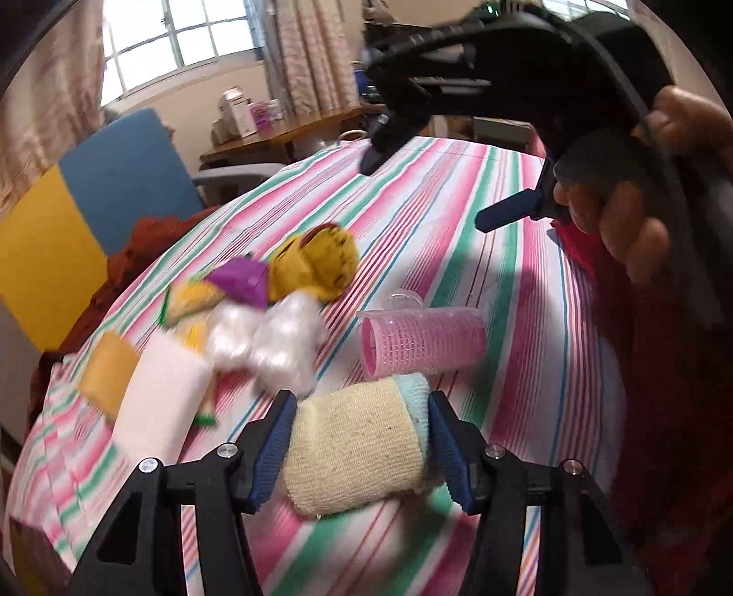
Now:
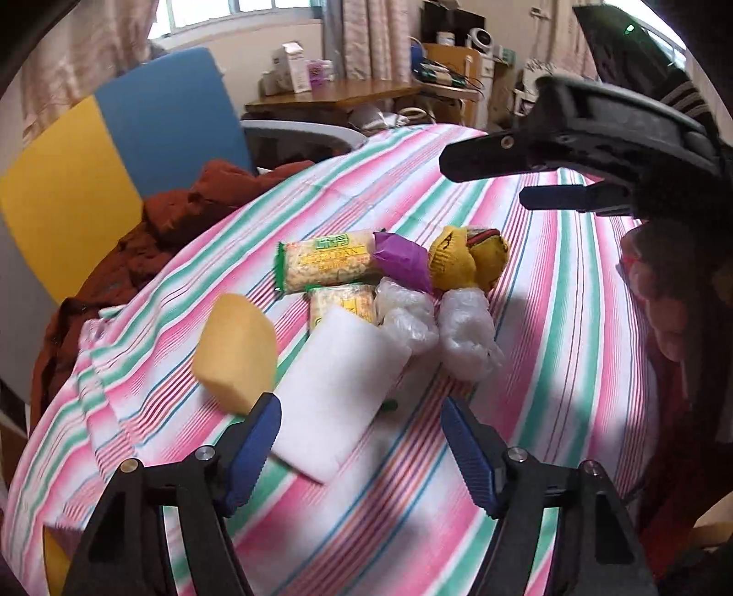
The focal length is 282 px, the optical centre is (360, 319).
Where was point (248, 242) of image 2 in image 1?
[157, 287]
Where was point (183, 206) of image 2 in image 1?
[124, 262]
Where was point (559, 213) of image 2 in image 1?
[472, 192]
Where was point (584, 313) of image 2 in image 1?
[485, 293]
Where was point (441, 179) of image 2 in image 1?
[336, 192]
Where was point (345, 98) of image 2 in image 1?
[280, 134]
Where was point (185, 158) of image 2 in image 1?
[142, 216]
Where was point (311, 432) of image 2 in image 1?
[141, 439]
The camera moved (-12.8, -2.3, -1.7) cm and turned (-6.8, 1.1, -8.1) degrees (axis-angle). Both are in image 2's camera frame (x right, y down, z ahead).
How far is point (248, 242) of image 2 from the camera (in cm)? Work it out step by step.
Same point in image 1: (157, 287)
Lens distortion: too large to triangulate
Depth ≈ 29.3 cm
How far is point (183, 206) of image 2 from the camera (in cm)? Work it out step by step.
Same point in image 1: (124, 262)
Lens distortion: too large to triangulate
Depth ≈ 35.5 cm
